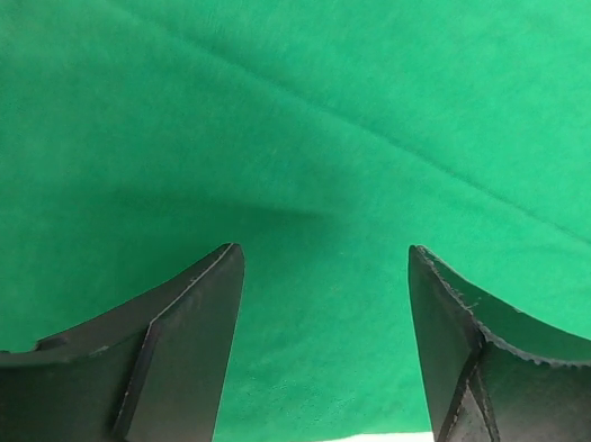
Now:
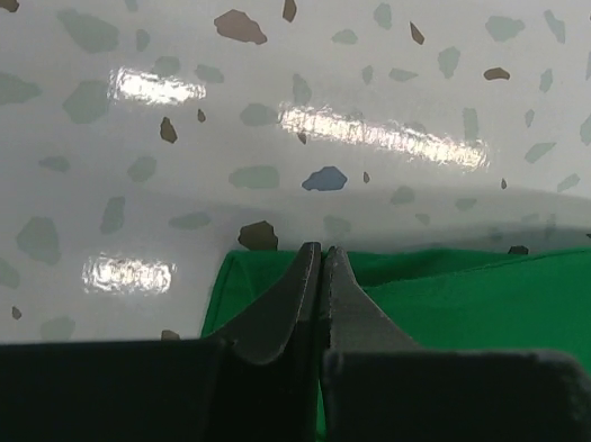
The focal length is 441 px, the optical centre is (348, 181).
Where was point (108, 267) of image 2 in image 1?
out of view
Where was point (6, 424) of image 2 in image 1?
on the gripper
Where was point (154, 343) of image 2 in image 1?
on the gripper
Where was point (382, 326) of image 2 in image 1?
on the gripper
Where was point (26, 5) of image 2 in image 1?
out of view
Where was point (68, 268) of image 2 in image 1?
out of view
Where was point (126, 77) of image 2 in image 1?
out of view
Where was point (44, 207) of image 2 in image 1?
out of view
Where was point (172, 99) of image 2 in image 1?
out of view
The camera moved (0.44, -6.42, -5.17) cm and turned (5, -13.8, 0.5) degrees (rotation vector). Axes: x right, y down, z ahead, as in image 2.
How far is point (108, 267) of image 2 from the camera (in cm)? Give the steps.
In image 1: out of view, so can't triangulate
Depth ≈ 17.6 cm
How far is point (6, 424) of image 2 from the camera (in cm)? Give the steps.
In image 1: it moves with the camera, so can't triangulate
Depth ≈ 3.0 cm
